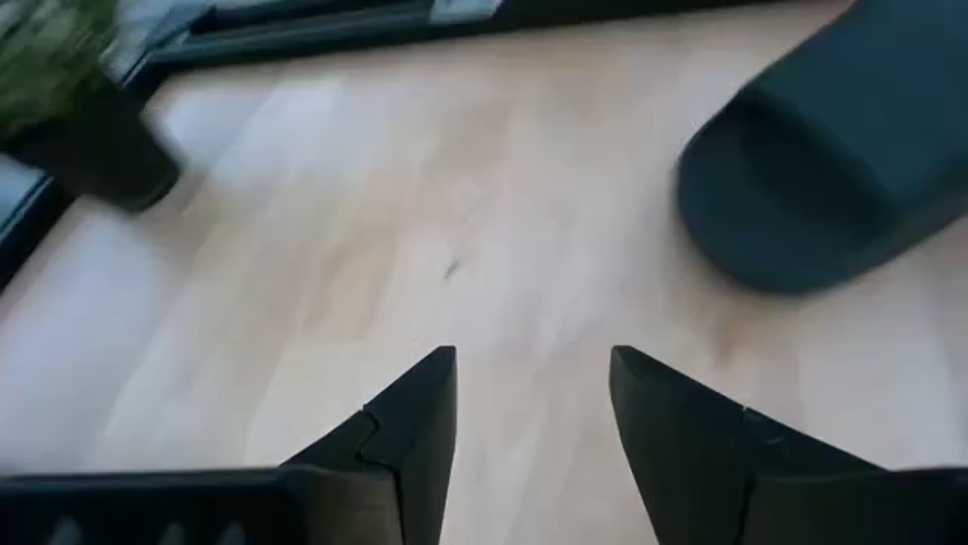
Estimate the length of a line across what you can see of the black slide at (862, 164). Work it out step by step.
True size ≈ 8.8 cm
Edge pixels: (784, 58), (918, 241)
Size in pixels = √((918 − 784)² + (241 − 58)²) = 227 px
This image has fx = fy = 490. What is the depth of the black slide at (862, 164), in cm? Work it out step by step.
Depth = focal length × true size ÷ size in pixels = 490 × 8.8 ÷ 227 = 19.0 cm
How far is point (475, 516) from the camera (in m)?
0.193
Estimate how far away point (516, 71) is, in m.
0.324
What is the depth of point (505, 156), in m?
0.287
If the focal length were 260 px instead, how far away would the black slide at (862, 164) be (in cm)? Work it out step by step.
Depth = focal length × true size ÷ size in pixels = 260 × 8.8 ÷ 227 = 10.1 cm
